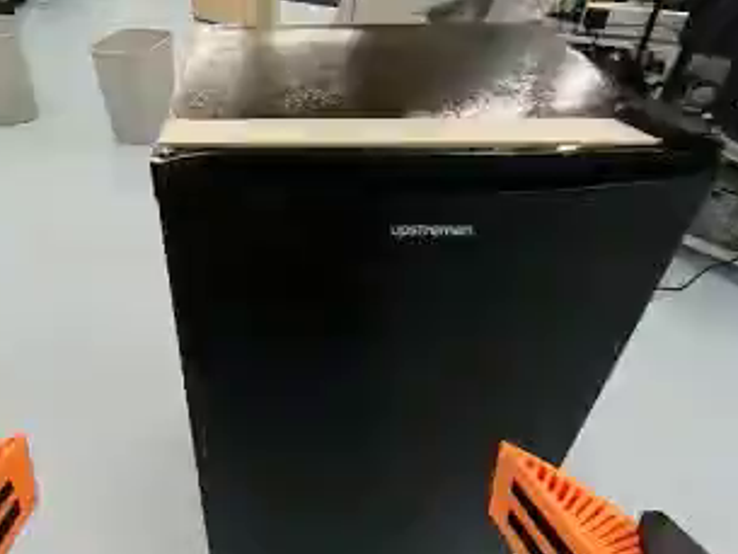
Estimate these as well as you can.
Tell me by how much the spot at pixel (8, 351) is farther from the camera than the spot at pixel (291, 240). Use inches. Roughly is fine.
31
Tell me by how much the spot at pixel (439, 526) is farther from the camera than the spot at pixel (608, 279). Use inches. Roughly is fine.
9
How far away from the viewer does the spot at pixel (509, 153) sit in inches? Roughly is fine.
20
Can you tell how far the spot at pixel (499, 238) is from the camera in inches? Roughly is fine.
21
